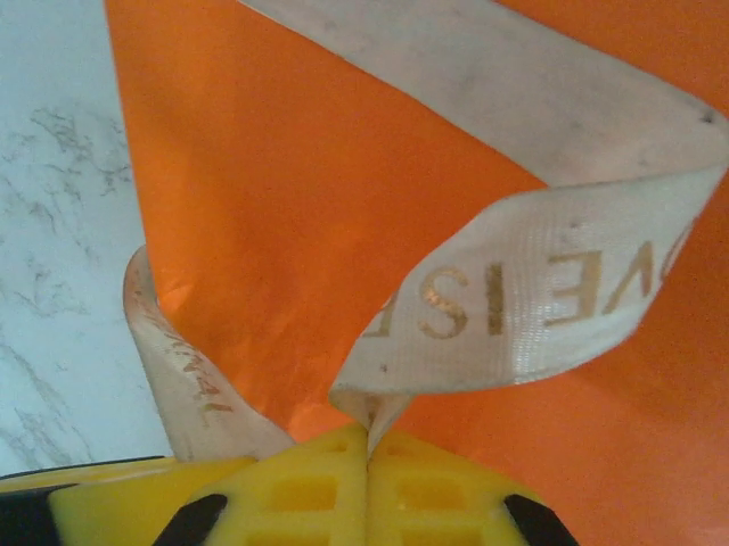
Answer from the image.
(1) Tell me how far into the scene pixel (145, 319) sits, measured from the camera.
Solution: Approximately 12.9 cm.
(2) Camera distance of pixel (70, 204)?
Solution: I'd estimate 23.4 cm.
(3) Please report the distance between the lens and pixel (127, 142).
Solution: Its depth is about 20.0 cm.
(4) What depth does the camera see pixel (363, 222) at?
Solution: The camera is 12.8 cm from pixel (363, 222).
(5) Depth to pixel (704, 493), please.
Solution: About 9.7 cm from the camera.
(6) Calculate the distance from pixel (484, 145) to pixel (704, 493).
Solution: About 9.1 cm, straight-line.
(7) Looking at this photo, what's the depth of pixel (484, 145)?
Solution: That's 10.5 cm.
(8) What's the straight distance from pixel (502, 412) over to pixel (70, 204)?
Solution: 23.6 cm or so.
